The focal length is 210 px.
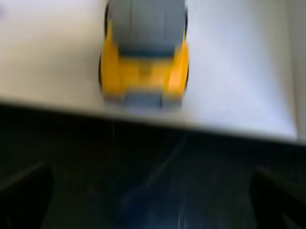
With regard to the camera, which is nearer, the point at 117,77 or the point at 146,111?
the point at 117,77

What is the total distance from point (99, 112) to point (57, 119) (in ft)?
0.152

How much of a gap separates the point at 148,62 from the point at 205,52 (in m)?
0.081

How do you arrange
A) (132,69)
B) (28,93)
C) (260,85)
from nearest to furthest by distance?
(132,69), (28,93), (260,85)

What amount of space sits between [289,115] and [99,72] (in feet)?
0.515

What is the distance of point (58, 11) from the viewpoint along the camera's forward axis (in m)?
0.181

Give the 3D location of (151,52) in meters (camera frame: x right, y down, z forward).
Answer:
(-0.001, -0.035, 0.118)

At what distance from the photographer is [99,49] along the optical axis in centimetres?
17.3

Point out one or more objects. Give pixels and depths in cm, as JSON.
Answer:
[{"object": "truck", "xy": [144, 54], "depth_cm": 11.9}]

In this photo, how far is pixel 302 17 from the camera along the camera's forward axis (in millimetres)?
185

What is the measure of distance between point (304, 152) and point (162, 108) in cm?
12.8

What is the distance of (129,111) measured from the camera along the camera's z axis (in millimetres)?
161

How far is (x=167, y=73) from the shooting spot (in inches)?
4.91

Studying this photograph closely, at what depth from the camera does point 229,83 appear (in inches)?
6.92

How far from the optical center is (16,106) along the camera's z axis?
0.178 m

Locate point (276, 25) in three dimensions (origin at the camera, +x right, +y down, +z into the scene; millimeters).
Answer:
(115, -84, 199)

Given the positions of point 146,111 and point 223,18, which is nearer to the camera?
point 146,111

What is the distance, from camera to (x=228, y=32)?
19.1cm
